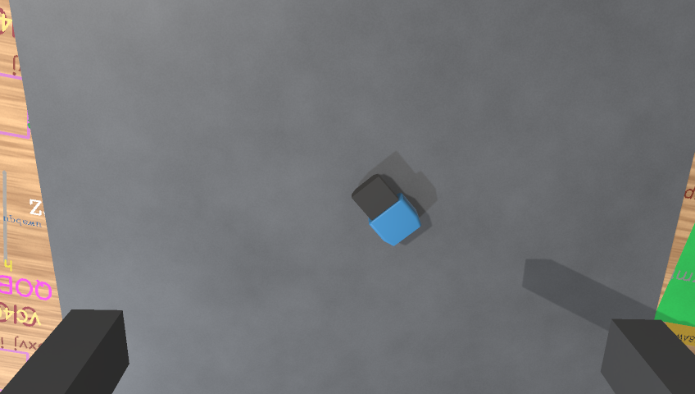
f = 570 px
Input: My fingers need to get to the spot at pixel (x=253, y=67). Left or right, up or down, forward or back, by how much each, in meters? Roughly is fine.
Output: left by 0.05 meters / up by 0.03 meters / forward by 0.19 meters
Input: Would the gripper have to move left or right to meet the plug?
Output: right
Input: Still short of the plug after the jaws advance 0.088 meters straight ahead? Write 1 for yes and 0 for no.
Output: 1
Input: Please report the left/right offset of the spot at pixel (x=593, y=177) from the gripper. Answer in meters. Roughly is fine.
Output: right by 0.13 meters
Input: Is the spot at pixel (x=365, y=103) positioned less than 0.094 meters from the arm's fingertips? Write 1 for yes and 0 for no.
Output: 0
Input: What is the projected distance from the fingertips to the spot at pixel (x=593, y=177) along the approach direction, in meters? Roughly is fine.
Output: approximately 0.19 meters
